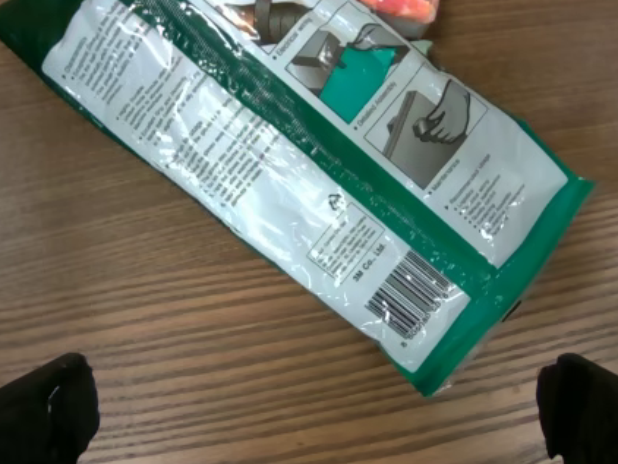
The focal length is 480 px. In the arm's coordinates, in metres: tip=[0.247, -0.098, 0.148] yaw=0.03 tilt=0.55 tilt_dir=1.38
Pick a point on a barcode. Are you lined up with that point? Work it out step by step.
Barcode: pixel (413, 292)
Spot straight below the gripper: (283, 295)
Error right in the image ≈ 0.061 m
Error up in the image ≈ 0.005 m
Image right, in the arm's axes = (cos(yaw), sin(yaw)) = (cos(0.03), sin(0.03)) = (1.000, 0.030)
Image up, in the arm's axes = (-sin(yaw), cos(yaw)) = (-0.030, 1.000)
Move = error right × image right + error up × image up = 0.061 × (1.000, 0.030) + 0.005 × (-0.030, 1.000) = (0.061, 0.007) m
Target = tip + move = (0.247, -0.098) + (0.061, 0.007) = (0.308, -0.091) m
Distance to move = √(0.061² + 0.007²) = 0.061 m
Lined up (within 0.02 m)? 0.061 ≥ 0.02, so no
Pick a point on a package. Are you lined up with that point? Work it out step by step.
Package: pixel (400, 195)
Spot straight below the gripper: (283, 295)
Error right in the image ≈ 0.053 m
Error up in the image ≈ 0.051 m
Image right, in the arm's axes = (cos(yaw), sin(yaw)) = (cos(0.03), sin(0.03)) = (1.000, 0.030)
Image up, in the arm's axes = (-sin(yaw), cos(yaw)) = (-0.030, 1.000)
Move = error right × image right + error up × image up = 0.053 × (1.000, 0.030) + 0.051 × (-0.030, 1.000) = (0.051, 0.053) m
Target = tip + move = (0.247, -0.098) + (0.051, 0.053) = (0.298, -0.045) m
Distance to move = √(0.051² + 0.053²) = 0.074 m
Lined up (within 0.02 m)? 0.074 ≥ 0.02, so no
